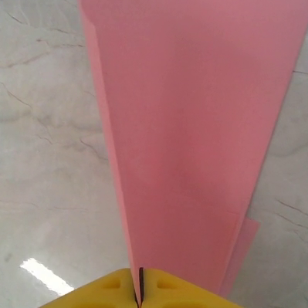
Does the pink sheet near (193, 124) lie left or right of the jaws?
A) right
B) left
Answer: A)
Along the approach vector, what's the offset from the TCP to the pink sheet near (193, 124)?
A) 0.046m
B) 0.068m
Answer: A)
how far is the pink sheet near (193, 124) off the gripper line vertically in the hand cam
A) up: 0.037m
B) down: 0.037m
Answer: A)
